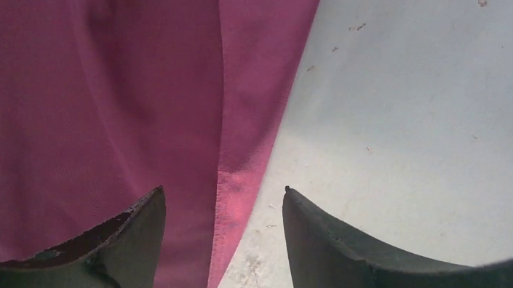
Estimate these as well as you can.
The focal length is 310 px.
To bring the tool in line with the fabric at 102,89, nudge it left.
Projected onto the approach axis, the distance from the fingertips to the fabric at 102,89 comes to 6 centimetres.
